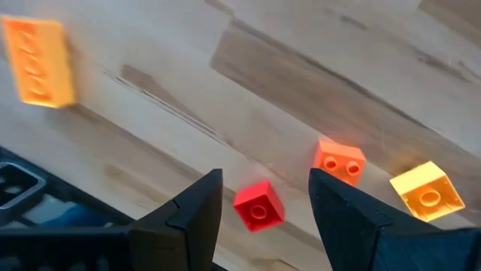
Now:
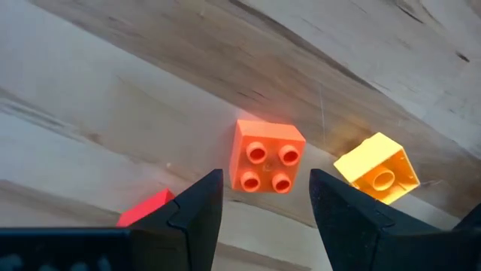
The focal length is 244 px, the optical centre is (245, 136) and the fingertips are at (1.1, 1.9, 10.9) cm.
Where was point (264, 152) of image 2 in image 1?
[335, 164]
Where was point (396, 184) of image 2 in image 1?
[443, 204]
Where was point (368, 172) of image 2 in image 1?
[415, 189]
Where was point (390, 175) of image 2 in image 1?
[436, 195]
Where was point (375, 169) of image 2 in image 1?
[421, 188]
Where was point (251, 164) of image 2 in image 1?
[326, 171]
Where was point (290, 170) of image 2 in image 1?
[353, 179]
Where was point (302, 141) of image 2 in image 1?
[363, 160]
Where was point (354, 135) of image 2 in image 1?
[409, 161]
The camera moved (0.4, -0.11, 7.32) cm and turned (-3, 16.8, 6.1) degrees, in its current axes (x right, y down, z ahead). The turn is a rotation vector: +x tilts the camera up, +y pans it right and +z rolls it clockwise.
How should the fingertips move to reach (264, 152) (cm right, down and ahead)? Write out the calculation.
Match in image 1: (335, 164)
Lens distortion: small
Corrected for the turn = (335, 164) rotated by (3, -16.8, -6.1) degrees = (261, 144)
Disparity in y = 144 − 152 = -8 px, too small to triangulate
Estimated depth ≈ 11.3 cm
Right of the camera = (x − centre x) × depth ÷ focal length = (264 − 245) × 11.3 ÷ 244 = 0.9 cm
Down from the camera = (y − centre y) × depth ÷ focal length = (152 − 136) × 11.3 ÷ 244 = 0.7 cm
Offset = (right, down, depth) − fingertips = (0.9, 0.7, 11.3) − (1.1, 1.9, 10.9) = (-0.2, -1.2, 0.4) cm
Would closing now pinch that exact spot? maybe
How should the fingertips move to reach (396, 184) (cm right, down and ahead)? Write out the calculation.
Match in image 1: (443, 204)
Lens distortion: small
Corrected for the turn = (443, 204) rotated by (3, -16.8, -6.1) degrees = (348, 166)
Disparity in x = 348 − 396 = -48 px
Pixels from centre = 348 − 245 = 103 px
Depth = (focal length × move right − pixels from centre × move ahead) ÷ disparity = (244 × 0.4 − 103 × 7.32) ÷ (-48) = (97.6 − 753.96) ÷ (-48) = -656.36 ÷ (-48) = 13.7 cm
Right of the camera = (x − centre x) × depth ÷ focal length = (396 − 245) × 13.7 ÷ 244 = 8.5 cm
Down from the camera = (y − centre y) × depth ÷ focal length = (184 − 136) × 13.7 ÷ 244 = 2.7 cm
Offset = (right, down, depth) − fingertips = (8.5, 2.7, 13.7) − (1.1, 1.9, 10.9) = (7.4, 0.8, 2.8) cm
Would closing now pinch that exact spot? no
